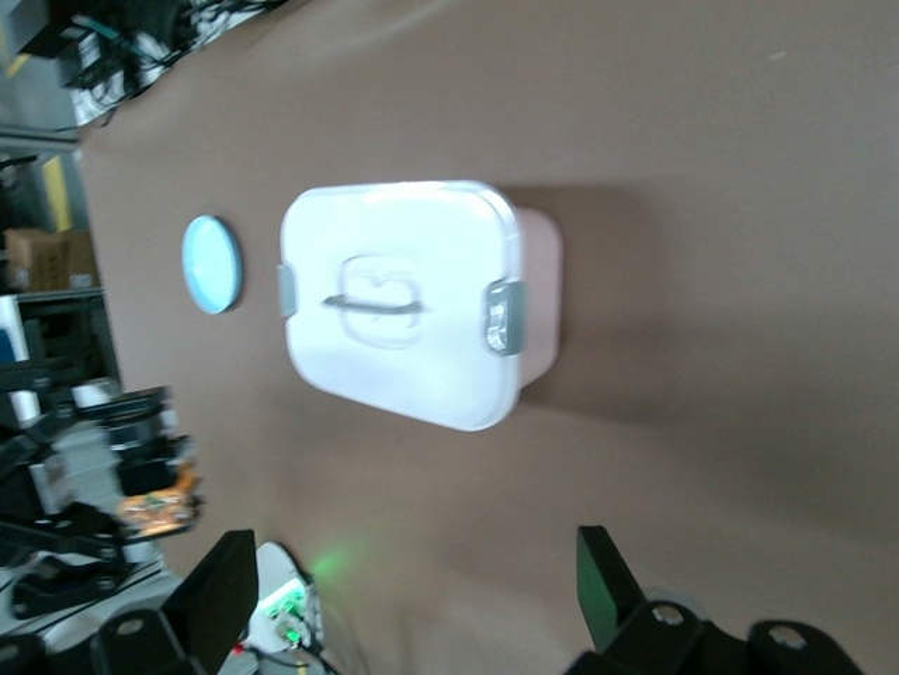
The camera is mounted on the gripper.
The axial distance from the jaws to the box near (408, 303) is 39.9 centimeters.
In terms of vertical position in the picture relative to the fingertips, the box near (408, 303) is further up.
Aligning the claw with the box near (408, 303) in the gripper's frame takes 3.1 centimeters left and 5.1 centimeters up.
